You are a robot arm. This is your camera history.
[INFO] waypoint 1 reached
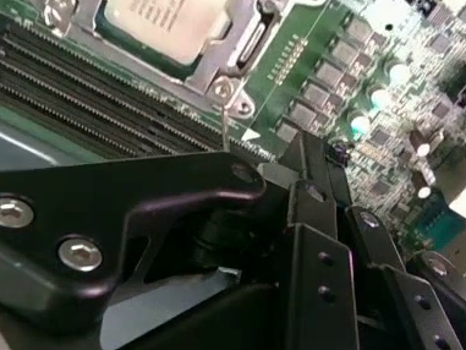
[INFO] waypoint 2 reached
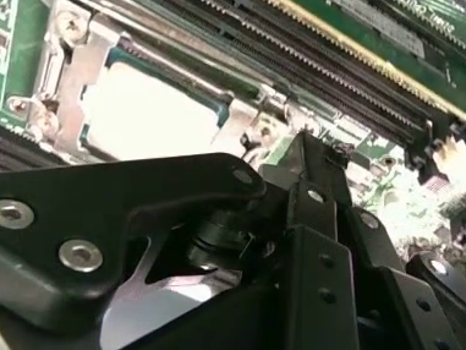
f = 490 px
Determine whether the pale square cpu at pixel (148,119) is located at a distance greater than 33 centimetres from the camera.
no
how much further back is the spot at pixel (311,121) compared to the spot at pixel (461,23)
3.4 centimetres
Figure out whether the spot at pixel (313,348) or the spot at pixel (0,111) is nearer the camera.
the spot at pixel (313,348)
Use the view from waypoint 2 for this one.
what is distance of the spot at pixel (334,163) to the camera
15.2 centimetres
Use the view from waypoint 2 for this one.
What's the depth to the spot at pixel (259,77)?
15.7 centimetres
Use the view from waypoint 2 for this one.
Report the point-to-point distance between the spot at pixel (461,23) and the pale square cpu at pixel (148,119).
10.3 centimetres
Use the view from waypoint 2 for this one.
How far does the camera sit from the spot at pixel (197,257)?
10.8 centimetres
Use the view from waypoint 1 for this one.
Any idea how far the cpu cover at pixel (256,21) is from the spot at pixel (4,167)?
12.1 centimetres
